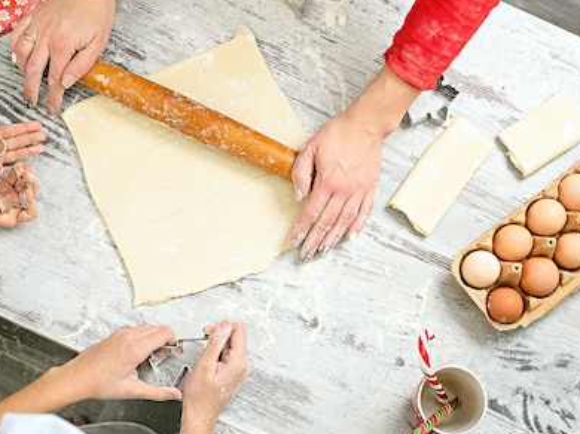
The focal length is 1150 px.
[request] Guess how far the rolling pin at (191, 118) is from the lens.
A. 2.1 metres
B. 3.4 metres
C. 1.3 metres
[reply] C
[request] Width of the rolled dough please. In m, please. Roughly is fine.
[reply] 0.3 metres
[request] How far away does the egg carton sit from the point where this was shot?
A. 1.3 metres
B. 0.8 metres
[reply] A
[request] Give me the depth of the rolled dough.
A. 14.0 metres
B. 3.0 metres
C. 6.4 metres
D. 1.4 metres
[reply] D
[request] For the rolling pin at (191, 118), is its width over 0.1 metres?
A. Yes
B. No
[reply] B
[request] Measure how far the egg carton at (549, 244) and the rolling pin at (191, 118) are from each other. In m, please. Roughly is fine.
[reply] 0.4 metres
